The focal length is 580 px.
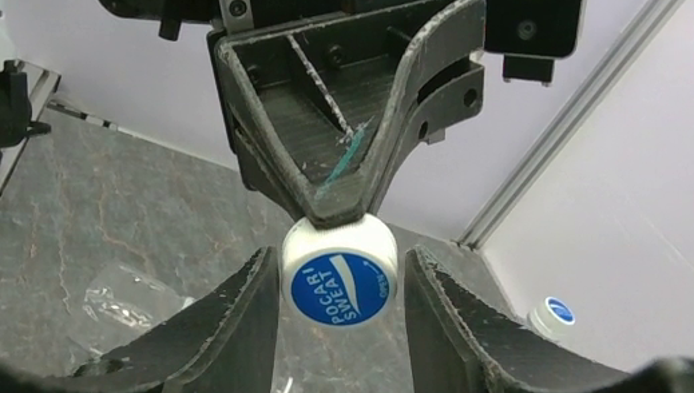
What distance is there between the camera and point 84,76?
2.510 ft

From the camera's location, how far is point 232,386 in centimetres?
8.6

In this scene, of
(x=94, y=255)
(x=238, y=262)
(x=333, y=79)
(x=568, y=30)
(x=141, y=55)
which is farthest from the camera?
(x=141, y=55)

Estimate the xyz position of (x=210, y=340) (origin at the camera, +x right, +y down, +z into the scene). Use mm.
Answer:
(-20, 21, 86)

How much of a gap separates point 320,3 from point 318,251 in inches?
4.47

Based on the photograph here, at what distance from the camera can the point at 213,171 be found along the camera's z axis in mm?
771

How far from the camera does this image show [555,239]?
2.953ft

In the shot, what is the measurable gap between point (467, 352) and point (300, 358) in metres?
0.523

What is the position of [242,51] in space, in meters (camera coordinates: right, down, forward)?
(-0.034, -0.047, 0.187)

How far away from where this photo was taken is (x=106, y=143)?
2.295 ft

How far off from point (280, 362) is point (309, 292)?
0.447m

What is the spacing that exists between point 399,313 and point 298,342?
178 mm

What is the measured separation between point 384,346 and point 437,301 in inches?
22.91

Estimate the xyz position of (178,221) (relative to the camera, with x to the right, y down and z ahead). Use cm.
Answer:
(-19.1, 2.8, 65.5)

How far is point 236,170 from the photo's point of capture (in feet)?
2.725

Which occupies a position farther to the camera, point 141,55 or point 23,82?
point 141,55

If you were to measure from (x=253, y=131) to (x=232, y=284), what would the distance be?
2.79 inches

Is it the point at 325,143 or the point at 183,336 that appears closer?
the point at 183,336

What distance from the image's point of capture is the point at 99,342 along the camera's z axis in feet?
1.523

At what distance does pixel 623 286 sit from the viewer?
772 mm

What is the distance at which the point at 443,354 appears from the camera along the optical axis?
0.286ft

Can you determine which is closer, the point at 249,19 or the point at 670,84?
the point at 249,19

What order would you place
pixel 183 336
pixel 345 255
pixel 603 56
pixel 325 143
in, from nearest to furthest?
pixel 183 336, pixel 345 255, pixel 325 143, pixel 603 56
